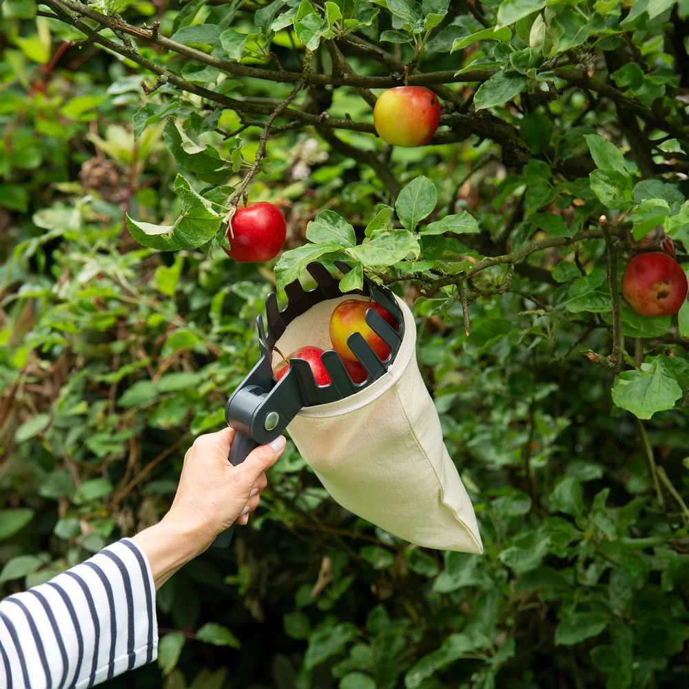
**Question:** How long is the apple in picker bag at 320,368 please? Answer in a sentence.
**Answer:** The longest visible dimension of the apple in picker bag at 320,368 is 8.7 centimetres.

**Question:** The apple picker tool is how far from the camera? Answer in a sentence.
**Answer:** The apple picker tool has a depth from the camera of 96.6 centimetres.

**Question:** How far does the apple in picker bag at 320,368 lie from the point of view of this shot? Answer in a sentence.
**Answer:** Relative to the camera, the apple in picker bag at 320,368 sits at a depth of 100.8 centimetres.

